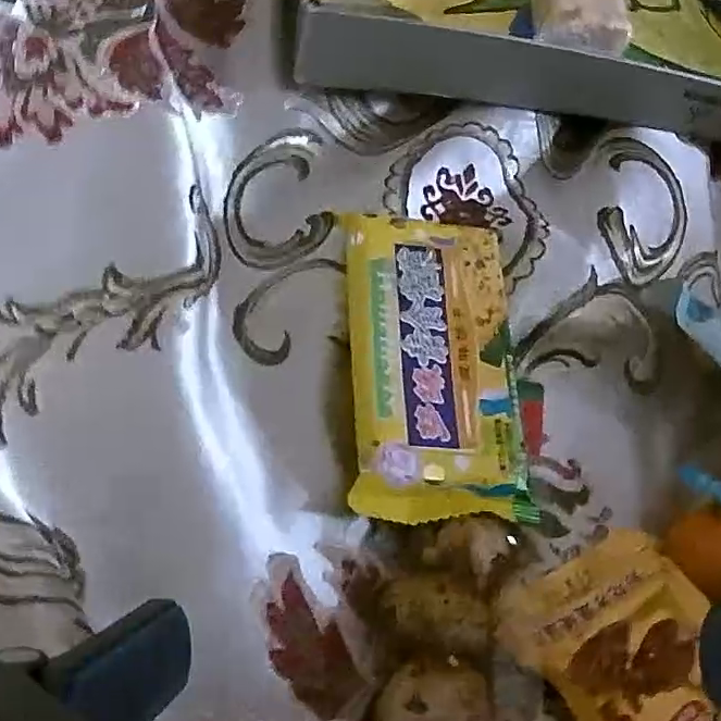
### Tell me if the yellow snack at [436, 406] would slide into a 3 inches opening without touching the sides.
yep

